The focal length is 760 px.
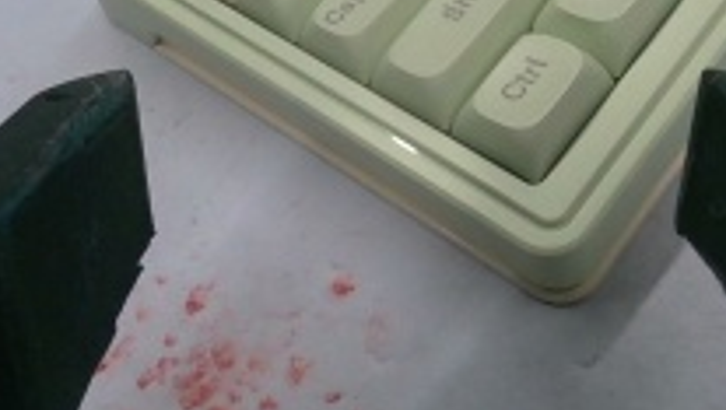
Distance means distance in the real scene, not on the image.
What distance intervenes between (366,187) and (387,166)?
22 millimetres

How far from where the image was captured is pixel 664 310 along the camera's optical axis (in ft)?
0.421

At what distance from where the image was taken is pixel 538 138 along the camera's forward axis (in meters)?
0.120

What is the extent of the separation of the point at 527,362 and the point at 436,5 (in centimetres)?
6.5

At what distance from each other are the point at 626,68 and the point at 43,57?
158 mm

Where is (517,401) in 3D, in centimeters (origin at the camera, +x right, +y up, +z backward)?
(2.6, -3.3, -13.0)

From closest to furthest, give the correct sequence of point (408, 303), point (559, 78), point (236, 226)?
point (559, 78) → point (408, 303) → point (236, 226)

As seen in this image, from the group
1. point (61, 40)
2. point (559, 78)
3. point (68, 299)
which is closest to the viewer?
point (68, 299)

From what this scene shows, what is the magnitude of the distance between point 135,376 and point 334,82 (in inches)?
2.84

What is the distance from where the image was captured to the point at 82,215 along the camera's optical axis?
0.087m

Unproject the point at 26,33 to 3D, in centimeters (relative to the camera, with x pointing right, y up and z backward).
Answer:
(-9.7, 5.0, -21.8)

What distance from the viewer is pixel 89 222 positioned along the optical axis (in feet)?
0.292

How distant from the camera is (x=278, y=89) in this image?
14.7 centimetres

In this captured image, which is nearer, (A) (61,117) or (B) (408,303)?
(A) (61,117)

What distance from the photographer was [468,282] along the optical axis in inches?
5.59

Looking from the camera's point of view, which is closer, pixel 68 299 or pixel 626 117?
pixel 68 299

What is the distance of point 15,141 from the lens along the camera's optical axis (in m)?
0.085

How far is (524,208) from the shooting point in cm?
12.1

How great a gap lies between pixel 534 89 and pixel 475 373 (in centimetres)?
5.0

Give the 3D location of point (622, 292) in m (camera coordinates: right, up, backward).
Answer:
(0.045, -0.015, -0.132)

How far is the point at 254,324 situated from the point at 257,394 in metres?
0.014

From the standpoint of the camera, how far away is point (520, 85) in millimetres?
122

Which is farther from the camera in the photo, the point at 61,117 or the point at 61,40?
the point at 61,40
